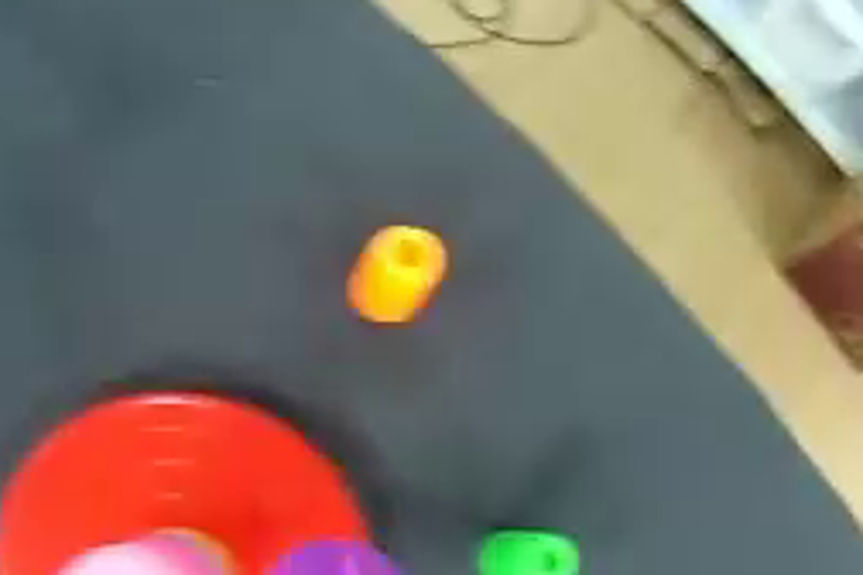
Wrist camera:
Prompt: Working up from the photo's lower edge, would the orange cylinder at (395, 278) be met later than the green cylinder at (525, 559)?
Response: Yes.

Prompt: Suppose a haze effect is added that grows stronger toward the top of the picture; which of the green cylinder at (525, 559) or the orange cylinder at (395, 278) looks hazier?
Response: The orange cylinder.

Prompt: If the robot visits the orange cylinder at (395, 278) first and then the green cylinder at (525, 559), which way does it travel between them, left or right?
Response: Right.

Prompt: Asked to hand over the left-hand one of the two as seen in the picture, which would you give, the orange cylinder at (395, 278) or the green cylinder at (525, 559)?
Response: The orange cylinder.

